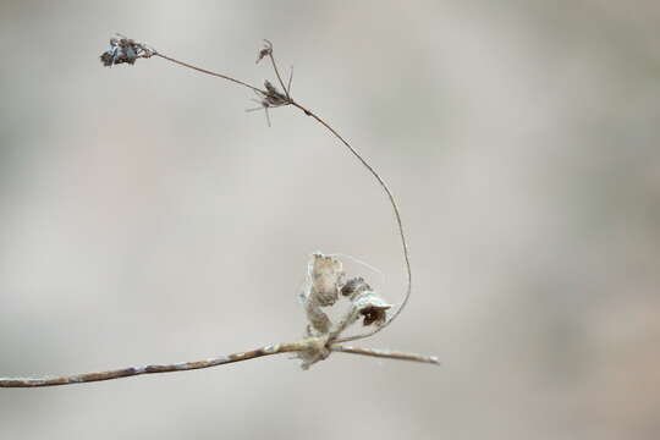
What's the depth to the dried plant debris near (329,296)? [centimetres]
16 cm.
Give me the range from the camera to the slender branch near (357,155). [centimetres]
15 cm.
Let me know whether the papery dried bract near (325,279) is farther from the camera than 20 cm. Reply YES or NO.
NO.
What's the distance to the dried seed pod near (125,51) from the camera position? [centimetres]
16 cm.
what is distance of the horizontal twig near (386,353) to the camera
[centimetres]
14 cm.
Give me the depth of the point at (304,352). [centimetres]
15 cm.
